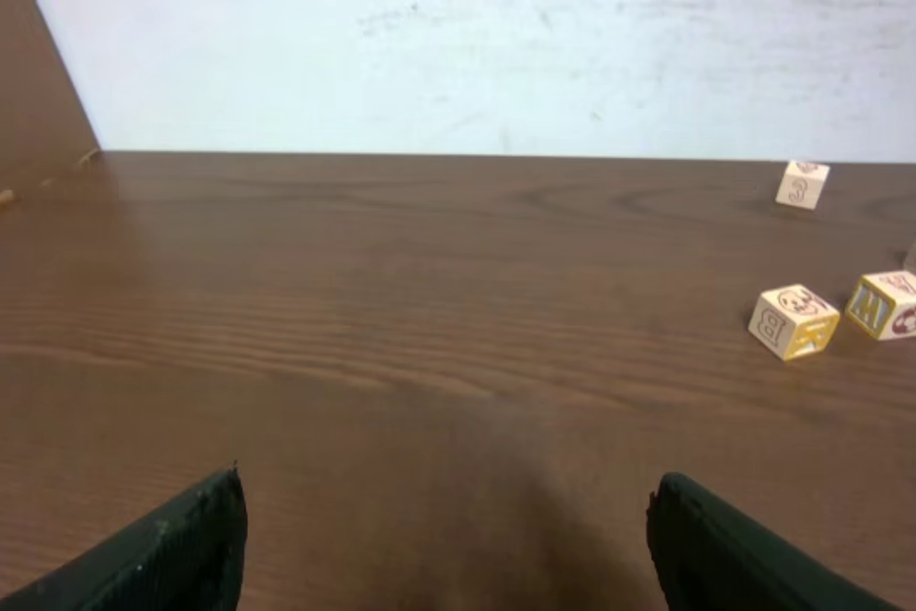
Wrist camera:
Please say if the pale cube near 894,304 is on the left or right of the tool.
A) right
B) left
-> A)
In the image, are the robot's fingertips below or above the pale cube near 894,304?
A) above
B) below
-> B)
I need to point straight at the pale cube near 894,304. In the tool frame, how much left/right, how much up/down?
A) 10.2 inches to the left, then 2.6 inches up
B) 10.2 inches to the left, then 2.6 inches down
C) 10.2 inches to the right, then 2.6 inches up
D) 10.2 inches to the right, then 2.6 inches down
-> D)
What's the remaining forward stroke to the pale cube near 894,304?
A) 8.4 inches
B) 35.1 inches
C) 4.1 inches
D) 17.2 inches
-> A)
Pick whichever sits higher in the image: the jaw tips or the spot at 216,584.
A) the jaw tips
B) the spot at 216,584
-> A)
